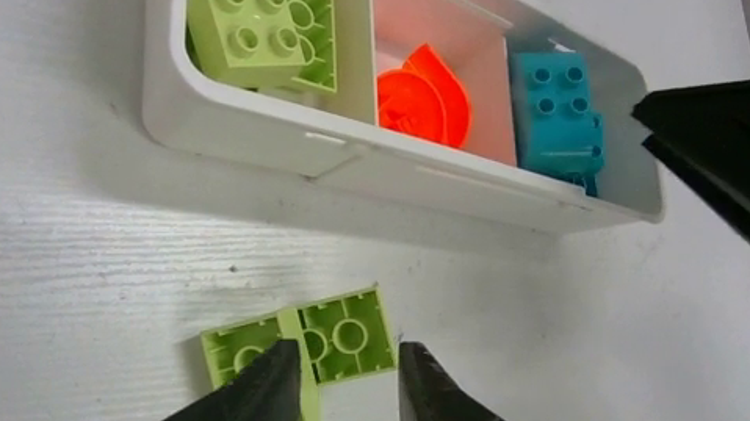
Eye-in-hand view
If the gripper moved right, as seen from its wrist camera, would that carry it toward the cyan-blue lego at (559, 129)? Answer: Yes
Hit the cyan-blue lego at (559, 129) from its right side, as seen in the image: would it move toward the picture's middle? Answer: Yes
